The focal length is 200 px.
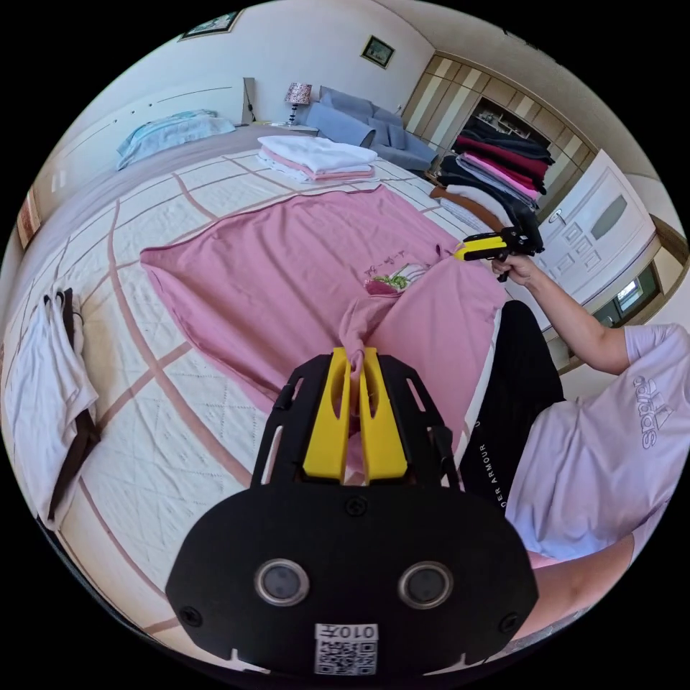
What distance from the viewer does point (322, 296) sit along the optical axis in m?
0.23

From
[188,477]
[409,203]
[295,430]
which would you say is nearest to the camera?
[295,430]

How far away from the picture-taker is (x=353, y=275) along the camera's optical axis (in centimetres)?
25.7

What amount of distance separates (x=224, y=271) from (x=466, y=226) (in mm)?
771

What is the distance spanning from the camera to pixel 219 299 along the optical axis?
0.19 meters

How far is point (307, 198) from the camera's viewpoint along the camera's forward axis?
12.96 inches

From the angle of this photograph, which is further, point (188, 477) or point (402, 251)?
point (402, 251)

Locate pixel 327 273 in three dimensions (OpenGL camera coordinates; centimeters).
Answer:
(-2.6, 10.0, -24.7)

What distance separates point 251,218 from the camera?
0.866 feet

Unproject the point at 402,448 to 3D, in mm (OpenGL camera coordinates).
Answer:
(20, -36, -68)

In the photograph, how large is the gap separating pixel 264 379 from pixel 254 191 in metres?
0.40

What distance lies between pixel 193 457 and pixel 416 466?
0.552 feet

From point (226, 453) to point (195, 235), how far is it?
0.31m

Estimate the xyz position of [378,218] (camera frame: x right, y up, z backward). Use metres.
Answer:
(0.065, 0.277, -0.364)

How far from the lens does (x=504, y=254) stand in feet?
0.88

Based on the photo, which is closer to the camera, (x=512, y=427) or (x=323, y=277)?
(x=323, y=277)

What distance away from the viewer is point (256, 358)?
0.17m

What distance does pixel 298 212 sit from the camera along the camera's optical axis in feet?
0.99

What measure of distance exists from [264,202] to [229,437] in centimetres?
38.9

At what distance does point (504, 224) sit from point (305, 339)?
79.6 centimetres

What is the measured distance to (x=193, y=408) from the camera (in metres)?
0.14

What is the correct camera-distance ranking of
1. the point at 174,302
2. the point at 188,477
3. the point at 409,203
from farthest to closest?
the point at 409,203 → the point at 174,302 → the point at 188,477
